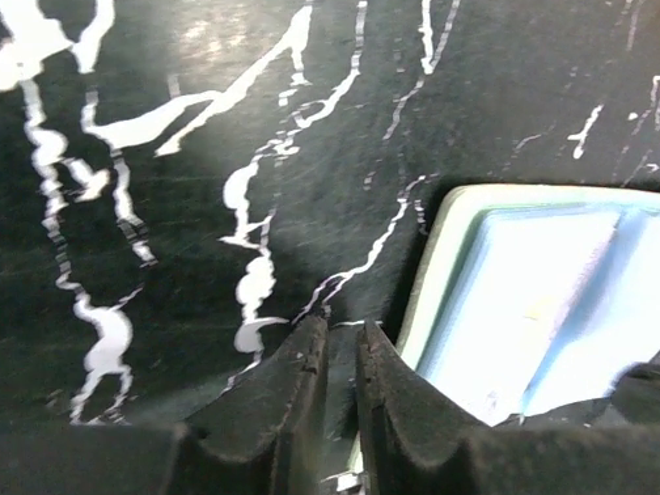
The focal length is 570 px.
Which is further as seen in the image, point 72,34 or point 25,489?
point 72,34

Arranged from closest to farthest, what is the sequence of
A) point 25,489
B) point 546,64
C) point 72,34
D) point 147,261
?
point 25,489 → point 72,34 → point 147,261 → point 546,64

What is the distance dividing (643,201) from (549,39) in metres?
0.08

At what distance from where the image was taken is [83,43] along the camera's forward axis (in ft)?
0.29

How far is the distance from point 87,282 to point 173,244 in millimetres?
18

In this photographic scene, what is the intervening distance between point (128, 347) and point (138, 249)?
2.5 cm

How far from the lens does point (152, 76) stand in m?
0.10

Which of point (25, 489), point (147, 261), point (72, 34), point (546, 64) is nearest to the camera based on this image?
point (25, 489)

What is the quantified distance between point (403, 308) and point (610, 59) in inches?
3.41

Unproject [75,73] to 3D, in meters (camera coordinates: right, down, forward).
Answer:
(-0.040, -0.027, 0.090)

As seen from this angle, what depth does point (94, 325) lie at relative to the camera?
0.12 m

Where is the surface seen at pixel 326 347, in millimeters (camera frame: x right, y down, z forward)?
(-1, 24, 136)

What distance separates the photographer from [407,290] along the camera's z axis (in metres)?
0.16

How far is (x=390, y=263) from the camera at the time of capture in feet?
0.49

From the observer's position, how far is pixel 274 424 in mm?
77

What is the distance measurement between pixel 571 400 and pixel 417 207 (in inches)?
5.77

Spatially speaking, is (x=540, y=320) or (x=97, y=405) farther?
(x=540, y=320)

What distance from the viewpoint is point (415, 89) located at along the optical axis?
122mm

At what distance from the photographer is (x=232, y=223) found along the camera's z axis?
0.391 feet

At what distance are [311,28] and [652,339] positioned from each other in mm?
206

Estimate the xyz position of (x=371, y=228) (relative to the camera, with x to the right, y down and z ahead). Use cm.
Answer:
(1.0, -0.5, 13.9)

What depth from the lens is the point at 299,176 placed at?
0.12 meters

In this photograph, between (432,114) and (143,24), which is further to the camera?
(432,114)
